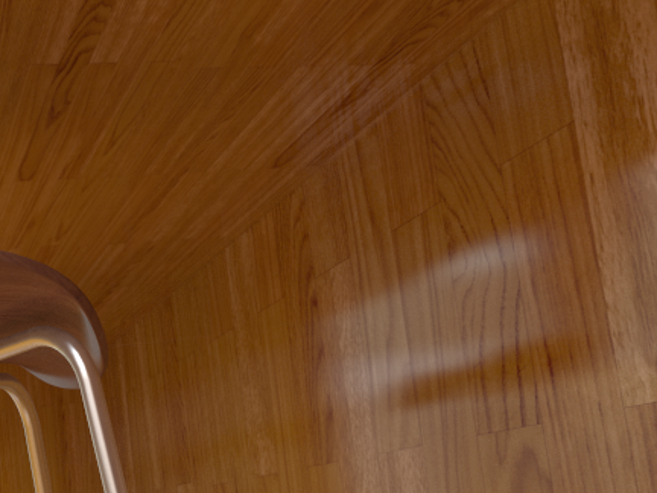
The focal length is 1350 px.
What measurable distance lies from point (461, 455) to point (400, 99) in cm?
31

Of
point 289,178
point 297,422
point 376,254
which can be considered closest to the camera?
point 376,254

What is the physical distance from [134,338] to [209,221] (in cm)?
87

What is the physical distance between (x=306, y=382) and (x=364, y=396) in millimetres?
182

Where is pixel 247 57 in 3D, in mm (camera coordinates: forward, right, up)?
(1014, -61, 142)

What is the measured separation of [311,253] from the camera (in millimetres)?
1457

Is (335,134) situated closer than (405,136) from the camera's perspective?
No

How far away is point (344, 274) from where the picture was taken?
1361 mm

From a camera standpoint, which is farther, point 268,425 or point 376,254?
point 268,425

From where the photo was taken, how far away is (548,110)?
94 cm

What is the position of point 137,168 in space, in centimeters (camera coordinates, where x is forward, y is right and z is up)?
(130, -18, 8)

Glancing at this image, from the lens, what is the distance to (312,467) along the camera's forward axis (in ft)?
4.93

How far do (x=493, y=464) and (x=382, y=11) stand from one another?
369 mm

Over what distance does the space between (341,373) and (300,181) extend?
215mm

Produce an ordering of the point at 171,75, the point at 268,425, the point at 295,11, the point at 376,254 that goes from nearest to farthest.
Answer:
the point at 295,11 → the point at 171,75 → the point at 376,254 → the point at 268,425

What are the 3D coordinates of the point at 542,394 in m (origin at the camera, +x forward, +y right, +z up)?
(0.98, 0.16, -0.11)

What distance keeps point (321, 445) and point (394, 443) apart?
0.22 metres

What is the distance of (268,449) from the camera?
1.67m

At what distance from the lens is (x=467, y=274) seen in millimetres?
1085

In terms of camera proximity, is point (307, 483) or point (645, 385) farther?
point (307, 483)

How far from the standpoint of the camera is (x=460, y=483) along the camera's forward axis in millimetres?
1128

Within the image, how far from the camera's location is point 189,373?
2040mm

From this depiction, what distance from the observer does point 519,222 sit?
993 millimetres
